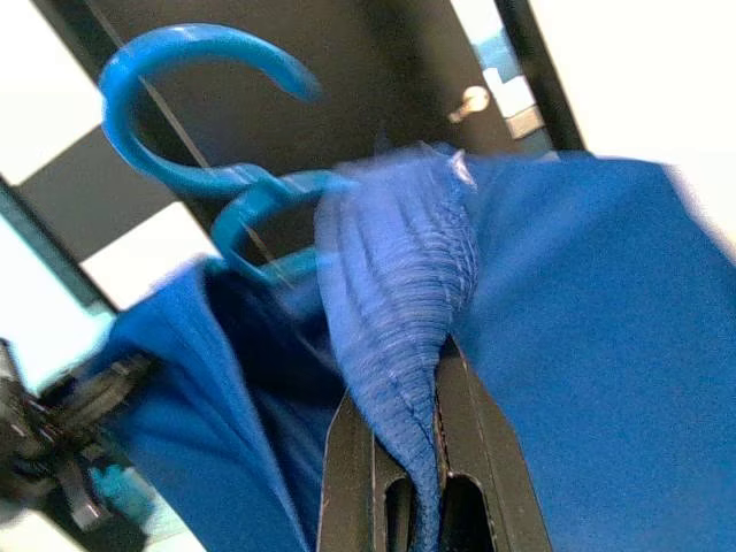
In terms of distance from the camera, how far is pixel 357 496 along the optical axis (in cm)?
6.5

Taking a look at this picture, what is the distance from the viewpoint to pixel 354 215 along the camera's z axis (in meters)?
0.101

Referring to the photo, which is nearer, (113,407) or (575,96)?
(113,407)

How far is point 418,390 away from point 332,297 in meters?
0.024

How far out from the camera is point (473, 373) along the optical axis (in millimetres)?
80

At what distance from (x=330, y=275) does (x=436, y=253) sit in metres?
0.021

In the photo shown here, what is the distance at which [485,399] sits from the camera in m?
0.076

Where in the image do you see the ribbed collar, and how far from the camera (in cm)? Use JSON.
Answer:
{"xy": [404, 289], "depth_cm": 8.4}

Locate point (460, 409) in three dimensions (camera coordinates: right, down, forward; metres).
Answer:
(0.014, 0.022, 0.074)

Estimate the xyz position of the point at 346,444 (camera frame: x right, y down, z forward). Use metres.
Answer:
(-0.004, 0.027, 0.071)

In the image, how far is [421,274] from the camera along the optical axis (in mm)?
87

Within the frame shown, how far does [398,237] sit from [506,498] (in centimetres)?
5.1

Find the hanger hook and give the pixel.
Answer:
(120, 101)

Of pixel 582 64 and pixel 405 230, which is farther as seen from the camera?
pixel 582 64

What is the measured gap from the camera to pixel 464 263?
9.4 cm

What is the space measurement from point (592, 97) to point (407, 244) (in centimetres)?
94.2

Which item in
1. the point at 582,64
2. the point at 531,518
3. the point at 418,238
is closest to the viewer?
the point at 531,518

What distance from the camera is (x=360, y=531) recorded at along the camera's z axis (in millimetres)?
62

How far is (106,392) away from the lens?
0.749 ft
